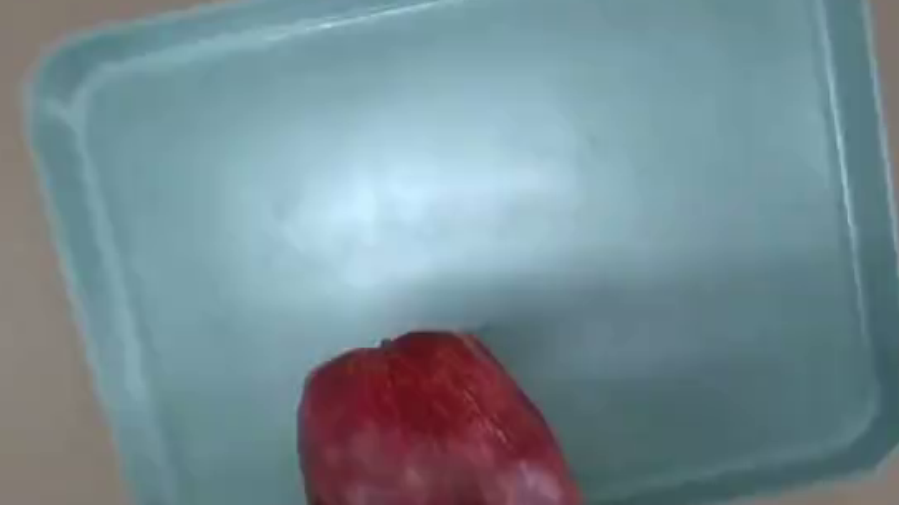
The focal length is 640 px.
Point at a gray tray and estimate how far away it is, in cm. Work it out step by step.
Position in the image: (507, 173)
Opposite edges: (82, 325), (890, 170)
Size in the image = sqrt((890 - 82)**2 + (325 - 170)**2) = 823 px
Physical size ~ 36.3 cm
Depth = focal length * physical size / size in the image = 640 * 36.3 / 823 = 28.2 cm
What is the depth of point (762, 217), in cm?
28.3
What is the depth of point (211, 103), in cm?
27.1
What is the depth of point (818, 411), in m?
0.294
